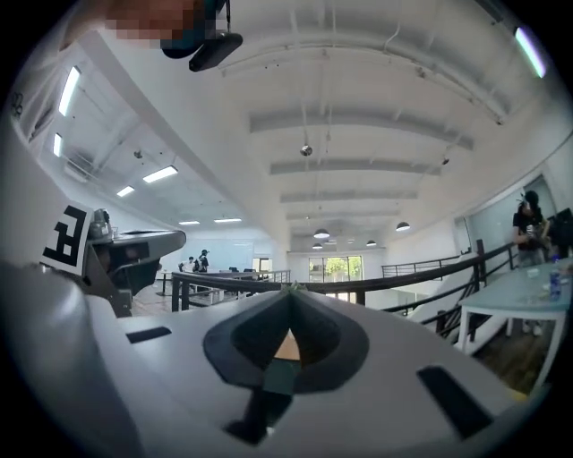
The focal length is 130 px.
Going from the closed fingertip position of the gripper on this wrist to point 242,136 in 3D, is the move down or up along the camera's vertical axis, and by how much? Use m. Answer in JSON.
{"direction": "up", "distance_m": 1.695}

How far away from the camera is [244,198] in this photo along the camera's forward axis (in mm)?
2391

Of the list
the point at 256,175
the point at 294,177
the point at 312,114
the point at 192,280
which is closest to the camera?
the point at 192,280

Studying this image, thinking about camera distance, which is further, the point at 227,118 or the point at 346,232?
the point at 346,232

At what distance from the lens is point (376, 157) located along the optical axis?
3007mm

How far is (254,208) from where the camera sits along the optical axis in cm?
286.9

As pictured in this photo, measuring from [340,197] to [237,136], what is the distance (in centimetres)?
391.3

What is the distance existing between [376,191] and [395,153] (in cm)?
193.9

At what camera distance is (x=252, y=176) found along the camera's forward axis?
2676 millimetres

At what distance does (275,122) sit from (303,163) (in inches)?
56.68

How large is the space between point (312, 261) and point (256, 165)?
5772 millimetres

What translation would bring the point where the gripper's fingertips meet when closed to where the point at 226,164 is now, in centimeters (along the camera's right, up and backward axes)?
(-90.0, 94.3, -160.4)

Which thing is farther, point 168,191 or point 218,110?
point 168,191

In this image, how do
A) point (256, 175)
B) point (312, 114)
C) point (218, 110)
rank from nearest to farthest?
point (218, 110) → point (312, 114) → point (256, 175)

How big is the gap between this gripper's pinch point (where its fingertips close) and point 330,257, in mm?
7491

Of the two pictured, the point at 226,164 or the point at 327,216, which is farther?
the point at 327,216

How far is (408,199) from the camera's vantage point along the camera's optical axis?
4401 millimetres

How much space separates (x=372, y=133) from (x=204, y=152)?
3178mm

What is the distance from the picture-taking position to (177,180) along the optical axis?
3.68 metres

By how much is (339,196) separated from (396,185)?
2.12 m

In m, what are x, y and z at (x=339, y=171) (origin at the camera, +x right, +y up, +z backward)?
(1.408, 1.585, -3.565)

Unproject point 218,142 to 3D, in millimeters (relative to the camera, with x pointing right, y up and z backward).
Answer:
(-939, 1099, -1472)

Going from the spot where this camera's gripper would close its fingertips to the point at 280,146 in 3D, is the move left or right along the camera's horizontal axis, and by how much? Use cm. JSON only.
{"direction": "left", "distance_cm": 21.6}

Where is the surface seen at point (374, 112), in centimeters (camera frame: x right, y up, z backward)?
(156.5, 213.1, -180.9)

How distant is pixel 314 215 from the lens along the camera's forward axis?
6025 millimetres

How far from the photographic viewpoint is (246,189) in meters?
2.44

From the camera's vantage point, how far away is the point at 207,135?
1254 mm
